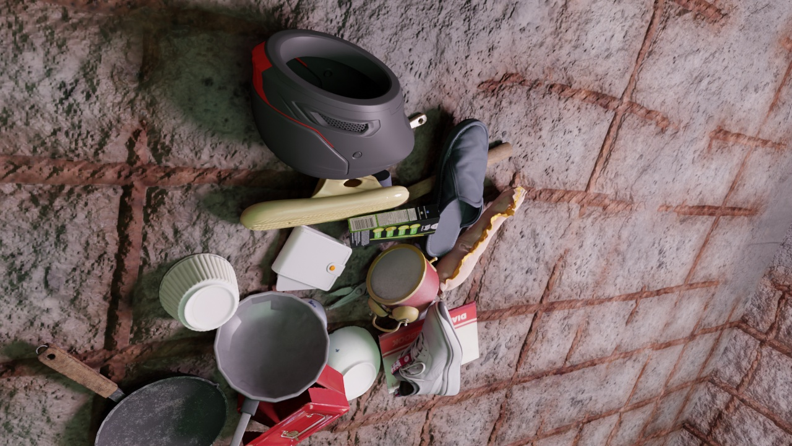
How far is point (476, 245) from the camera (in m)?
1.06
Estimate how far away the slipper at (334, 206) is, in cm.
87.7
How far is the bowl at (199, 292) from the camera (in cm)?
84.5
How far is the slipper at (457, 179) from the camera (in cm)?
100.4
